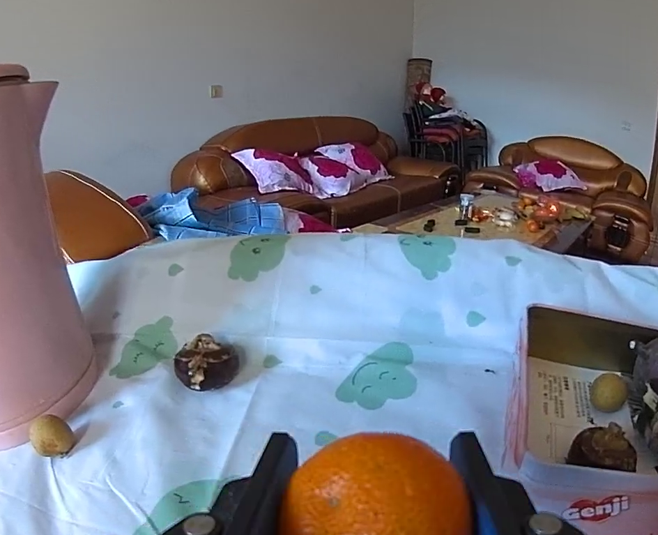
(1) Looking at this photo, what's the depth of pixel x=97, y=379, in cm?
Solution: 27.8 cm or so.
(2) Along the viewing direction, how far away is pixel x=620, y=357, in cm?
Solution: 24.6 cm.
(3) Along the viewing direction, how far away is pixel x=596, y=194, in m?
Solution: About 2.964 m.
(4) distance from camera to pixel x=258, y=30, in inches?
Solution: It's roughly 109.5 in from the lens.
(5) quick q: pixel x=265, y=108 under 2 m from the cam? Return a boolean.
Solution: False
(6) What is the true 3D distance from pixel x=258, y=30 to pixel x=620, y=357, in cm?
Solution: Approximately 321.2 cm.
